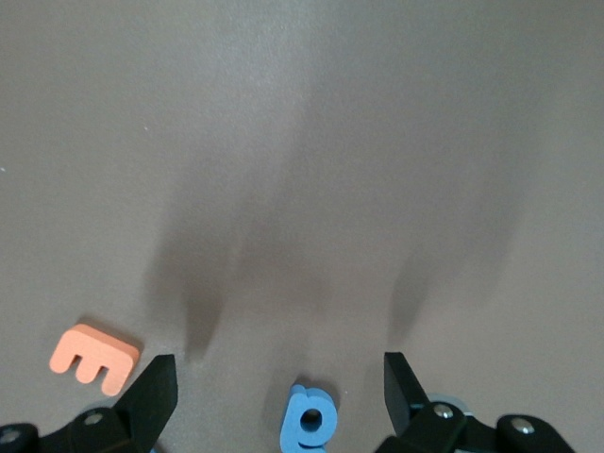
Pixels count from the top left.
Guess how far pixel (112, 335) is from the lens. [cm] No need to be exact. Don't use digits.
Sixteen centimetres.
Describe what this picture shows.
Two black gripper fingers reach in from the bottom edge over a plain grey surface, where an orange letter-shaped piece and a blue letter-shaped piece are lying.
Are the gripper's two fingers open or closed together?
Open, spread apart
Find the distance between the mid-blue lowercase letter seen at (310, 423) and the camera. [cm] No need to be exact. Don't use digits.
Seventeen centimetres.
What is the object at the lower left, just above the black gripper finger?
It is an orange piece shaped like a letter E or M, with three rounded prongs.
